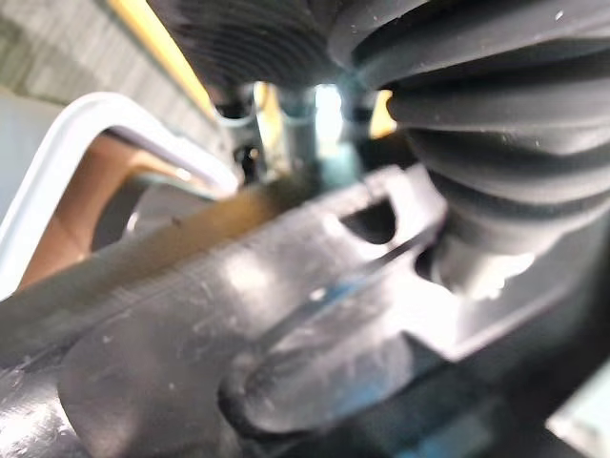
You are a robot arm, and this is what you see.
When you look at this picture and think about how far things are from the camera, which would you say is nearer, the point at x=501, y=96 or the point at x=160, y=340?
=> point at x=501, y=96
What's the distance between the point at x=264, y=197 and the point at x=501, y=96 (cm)? Just the number.
=> 7.8
At what distance from the camera does the point at x=31, y=304 appear (cm)? Just the number.
=> 9.5
does the camera sit more than 5 cm from the point at x=264, y=197
Answer yes or no.
=> Yes
